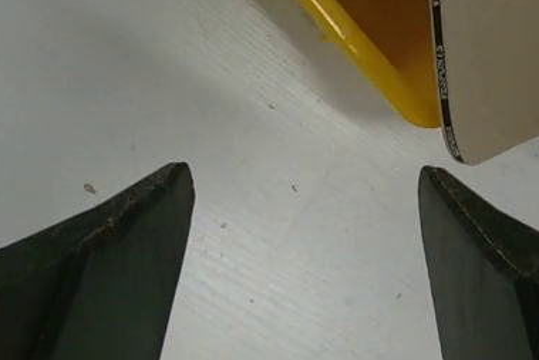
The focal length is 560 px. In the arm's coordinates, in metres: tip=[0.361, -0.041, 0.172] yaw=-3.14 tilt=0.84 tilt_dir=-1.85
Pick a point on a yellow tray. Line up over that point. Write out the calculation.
Yellow tray: pixel (370, 10)
Where the gripper would land: (228, 124)
Gap right in the picture ≈ 0.075 m
Gap up in the picture ≈ 0.061 m
Picture right, in the arm's axes = (cos(yaw), sin(yaw)) = (cos(-3.14), sin(-3.14)) = (-1.000, -0.002)
Picture up, in the arm's axes = (-sin(yaw), cos(yaw)) = (0.002, -1.000)
Move = gap right · picture right + gap up · picture up = 0.075 · (-1.000, -0.002) + 0.061 · (0.002, -1.000) = (-0.075, -0.061) m
Target = tip + move = (0.361, -0.041) + (-0.075, -0.061) = (0.286, -0.102) m
Length of the move = √((-0.075)² + (-0.061)²) = 0.097 m
Lined up to begin with (within 0.02 m)? 0.097 ≥ 0.02, so no
